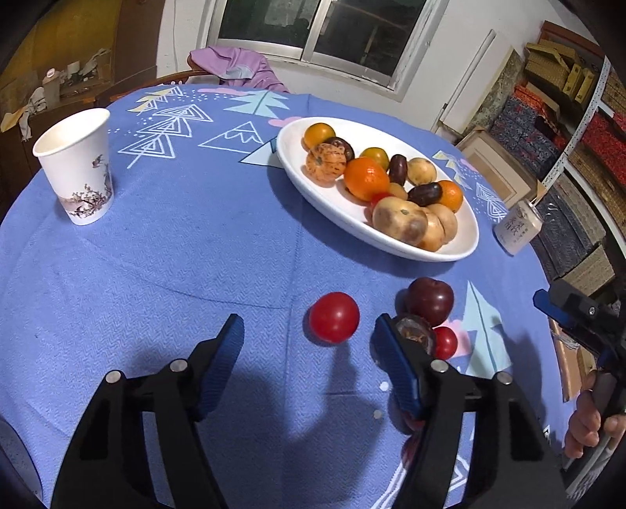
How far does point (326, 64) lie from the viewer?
101.5 centimetres

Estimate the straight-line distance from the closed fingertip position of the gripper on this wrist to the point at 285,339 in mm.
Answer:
25

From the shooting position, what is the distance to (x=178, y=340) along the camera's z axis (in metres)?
0.122

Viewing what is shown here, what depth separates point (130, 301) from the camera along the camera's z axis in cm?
12.4

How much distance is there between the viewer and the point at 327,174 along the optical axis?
8.62 inches

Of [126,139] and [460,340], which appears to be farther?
[126,139]

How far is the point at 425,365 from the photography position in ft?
0.246

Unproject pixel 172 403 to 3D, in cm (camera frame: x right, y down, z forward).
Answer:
(-4.2, 4.5, 5.5)

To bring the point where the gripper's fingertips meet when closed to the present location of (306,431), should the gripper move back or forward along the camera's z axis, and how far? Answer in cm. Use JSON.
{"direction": "back", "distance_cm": 1.9}

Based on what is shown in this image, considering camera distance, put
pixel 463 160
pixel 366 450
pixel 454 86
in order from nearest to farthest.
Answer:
pixel 366 450 → pixel 463 160 → pixel 454 86

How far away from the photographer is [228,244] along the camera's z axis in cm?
17.3

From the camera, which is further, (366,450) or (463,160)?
(463,160)

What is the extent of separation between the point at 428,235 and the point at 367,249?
0.056 m

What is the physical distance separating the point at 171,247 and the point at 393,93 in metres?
1.490

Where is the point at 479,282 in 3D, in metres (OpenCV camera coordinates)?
(0.205, 0.029, 0.236)

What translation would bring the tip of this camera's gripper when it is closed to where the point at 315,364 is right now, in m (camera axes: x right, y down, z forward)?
(0.004, 0.031, 0.008)

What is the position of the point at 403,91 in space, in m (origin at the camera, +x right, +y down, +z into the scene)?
(0.547, -0.970, 1.080)

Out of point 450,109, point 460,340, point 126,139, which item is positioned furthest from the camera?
point 450,109

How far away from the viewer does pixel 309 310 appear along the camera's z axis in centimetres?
15.9

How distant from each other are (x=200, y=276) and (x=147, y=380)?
0.306 feet

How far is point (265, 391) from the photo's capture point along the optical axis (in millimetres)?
121

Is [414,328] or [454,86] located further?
[454,86]

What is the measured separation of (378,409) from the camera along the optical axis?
0.423 feet

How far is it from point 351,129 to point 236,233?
244mm

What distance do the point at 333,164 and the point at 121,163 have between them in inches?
9.21

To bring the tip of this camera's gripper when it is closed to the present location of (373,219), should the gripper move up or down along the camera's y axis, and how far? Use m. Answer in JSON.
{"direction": "up", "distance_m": 0.064}

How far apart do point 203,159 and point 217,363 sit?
219 mm
